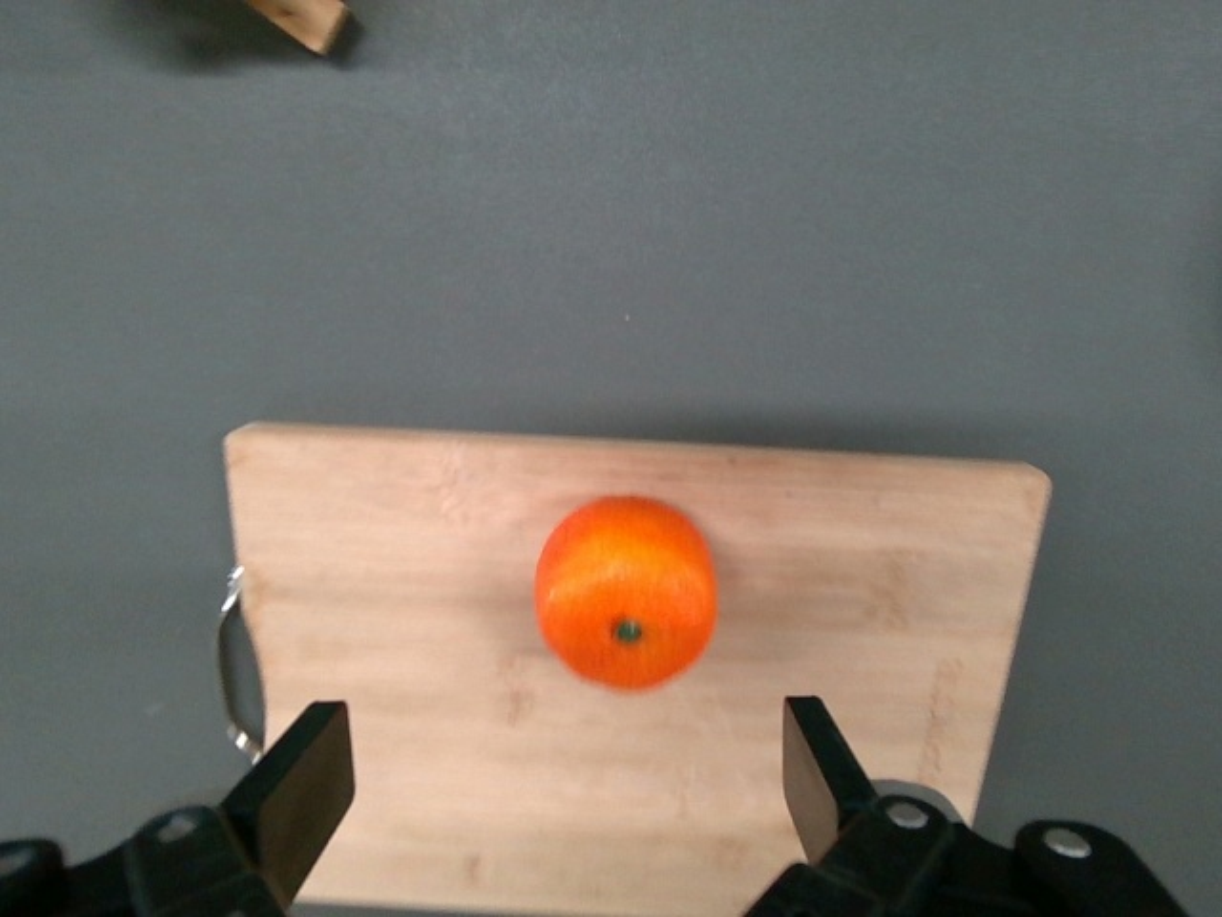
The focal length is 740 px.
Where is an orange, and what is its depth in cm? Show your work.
Position in the image: (625, 577)
Opposite edges: (626, 497), (626, 686)
Apparent size = 686 - 497 = 189 px
True size ≈ 7.0 cm
Depth = focal length × true size / apparent size = 740 × 7.0 / 189 = 27.4 cm
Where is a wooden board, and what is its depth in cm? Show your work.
Position in the image: (527, 788)
Opposite edges: (261, 662), (999, 698)
Apparent size = √((999 - 261)² + (698 - 662)²) = 739 px
True size ≈ 32.3 cm
Depth = focal length × true size / apparent size = 740 × 32.3 / 739 = 32.3 cm
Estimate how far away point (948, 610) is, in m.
0.308
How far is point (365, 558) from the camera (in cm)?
30.7
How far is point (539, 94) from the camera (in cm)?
26.8
